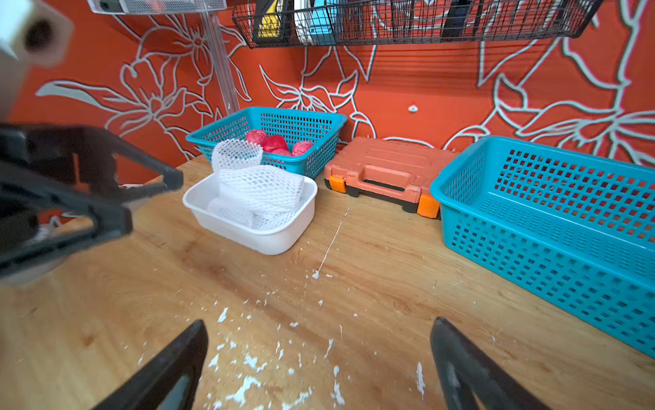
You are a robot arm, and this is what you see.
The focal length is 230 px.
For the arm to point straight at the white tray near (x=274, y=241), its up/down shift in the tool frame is 13.2 cm down.
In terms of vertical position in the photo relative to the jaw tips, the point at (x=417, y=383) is further down.
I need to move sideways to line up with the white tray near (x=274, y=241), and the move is 7.7 cm left.
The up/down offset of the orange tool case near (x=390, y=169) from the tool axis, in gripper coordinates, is 7.5 cm down.
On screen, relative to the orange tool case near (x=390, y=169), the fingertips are lower.
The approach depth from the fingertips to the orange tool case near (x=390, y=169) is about 39.7 cm.
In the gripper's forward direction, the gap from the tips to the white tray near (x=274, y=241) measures 23.8 cm.
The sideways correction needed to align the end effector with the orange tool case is 14.3 cm right.
